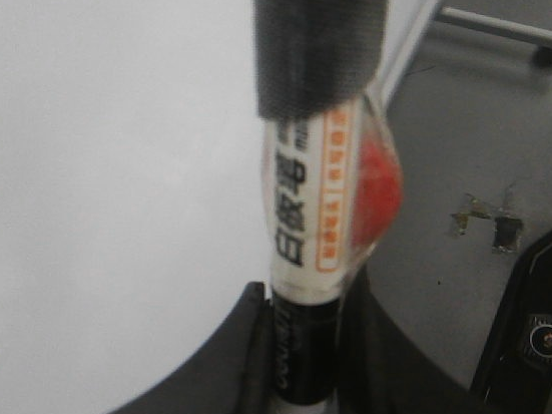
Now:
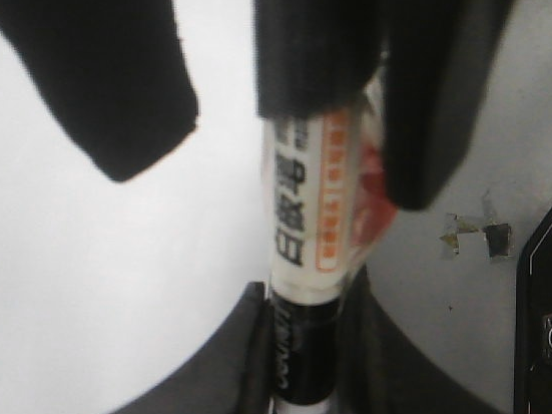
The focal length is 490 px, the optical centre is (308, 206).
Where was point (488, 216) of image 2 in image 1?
[505, 207]
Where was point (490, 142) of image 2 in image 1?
[530, 137]
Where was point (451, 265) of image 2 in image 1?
[453, 243]
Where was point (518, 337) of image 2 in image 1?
[496, 327]
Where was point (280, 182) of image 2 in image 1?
moved
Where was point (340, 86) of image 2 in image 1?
moved
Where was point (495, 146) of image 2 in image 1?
[534, 142]
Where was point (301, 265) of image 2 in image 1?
moved
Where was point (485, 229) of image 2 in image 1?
[497, 219]
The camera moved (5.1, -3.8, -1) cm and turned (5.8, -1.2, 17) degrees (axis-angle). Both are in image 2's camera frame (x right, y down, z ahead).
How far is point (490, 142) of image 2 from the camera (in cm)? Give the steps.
Match in image 1: (530, 137)
Lens distortion: small
Corrected for the turn = (530, 137) rotated by (-5.8, 1.2, -17) degrees = (516, 123)
Shift in x = 516 − 490 = 26 px
Pixels from centre = 516 − 308 = 208 px
Depth = (focal length × move right − pixels from centre × move ahead) / shift = (490 × 5.1 − 208 × (-1)) / 26 = (2499 − (-208)) / 26 = 2707 / 26 = 104.1 cm
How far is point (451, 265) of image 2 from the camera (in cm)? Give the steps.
Match in image 1: (453, 243)
Lens distortion: small
Corrected for the turn = (453, 243) rotated by (-5.8, 1.2, -17) degrees = (477, 247)
Shift in x = 477 − 451 = 26 px
Pixels from centre = 477 − 308 = 169 px
Depth = (focal length × move right − pixels from centre × move ahead) / shift = (490 × 5.1 − 169 × (-1)) / 26 = (2499 − (-169)) / 26 = 2668 / 26 = 102.6 cm
